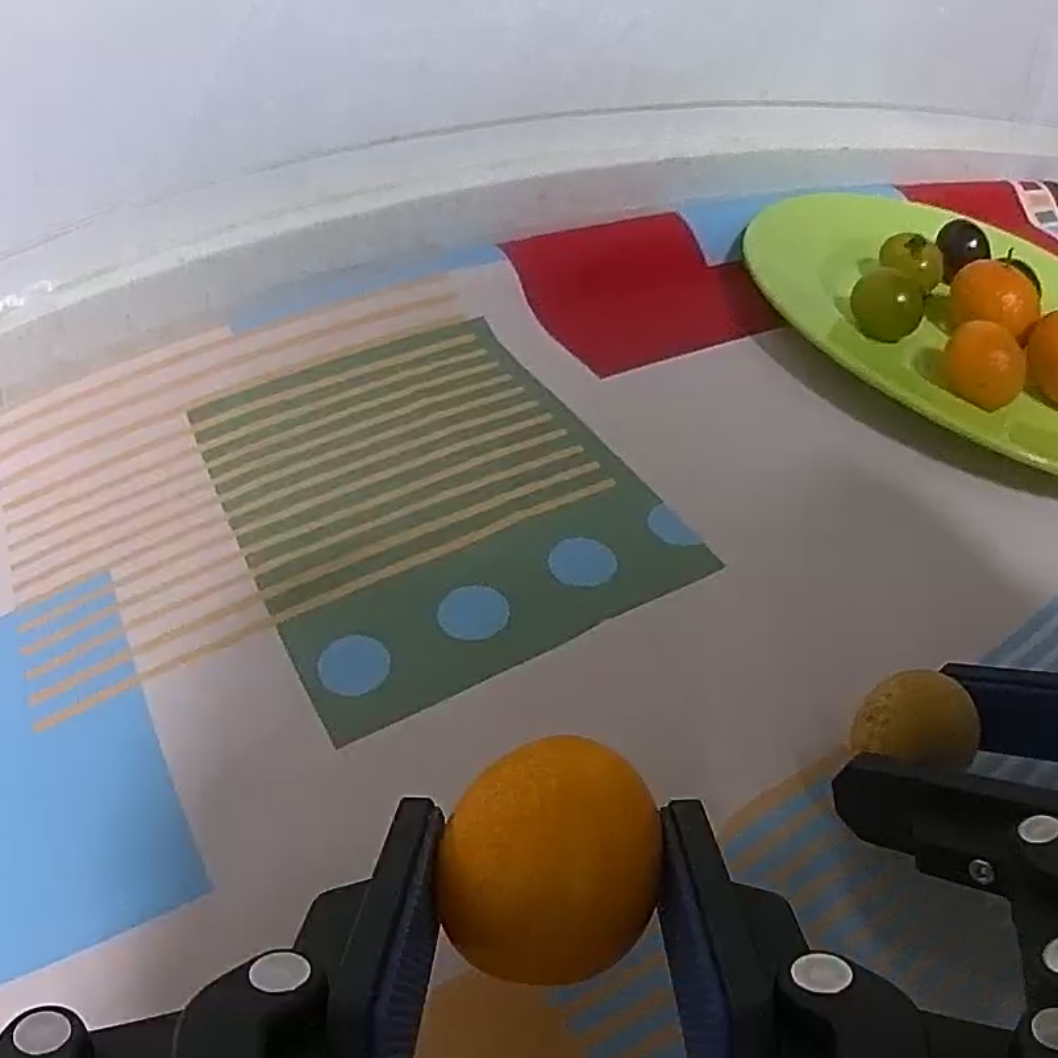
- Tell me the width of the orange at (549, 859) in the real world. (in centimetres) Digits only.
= 3.0
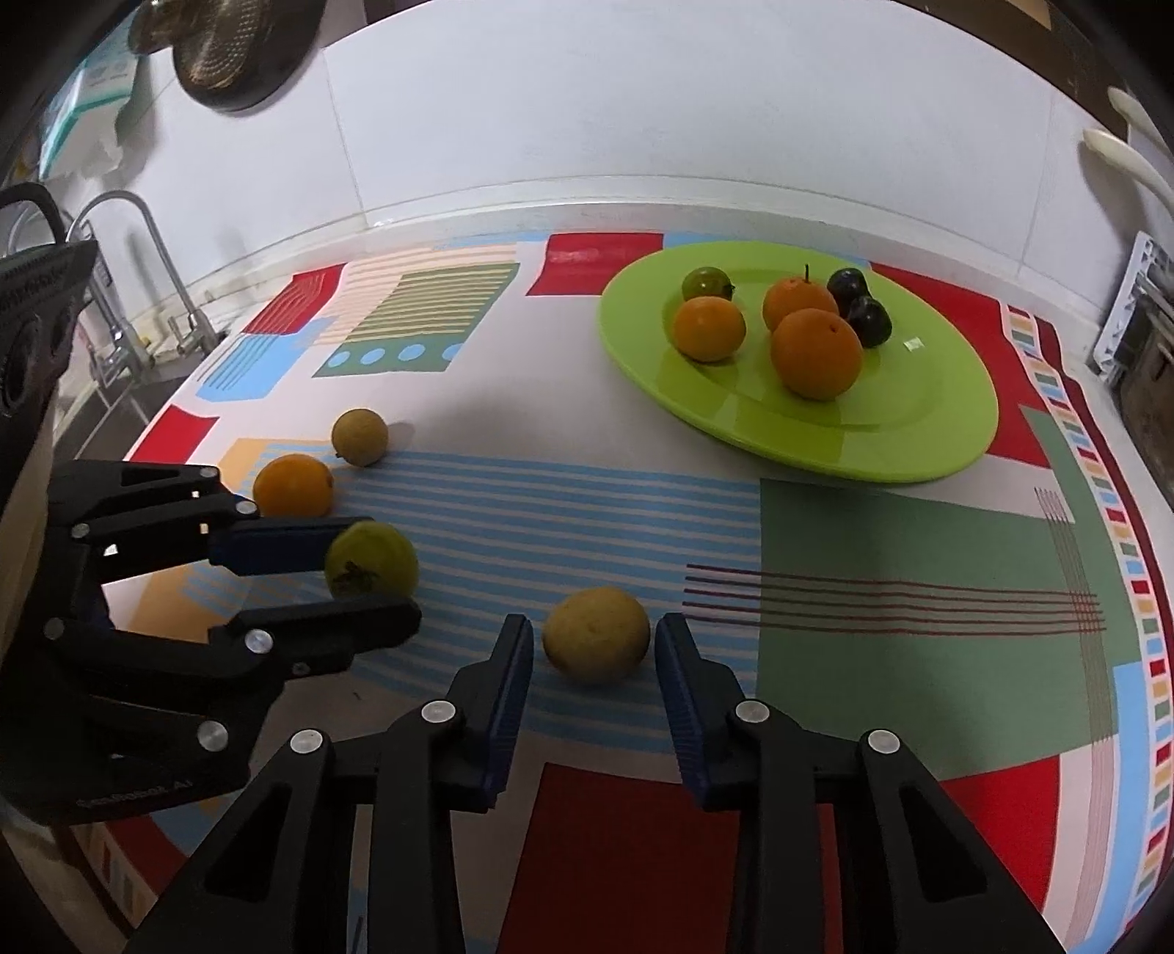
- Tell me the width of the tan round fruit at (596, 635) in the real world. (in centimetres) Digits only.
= 2.8
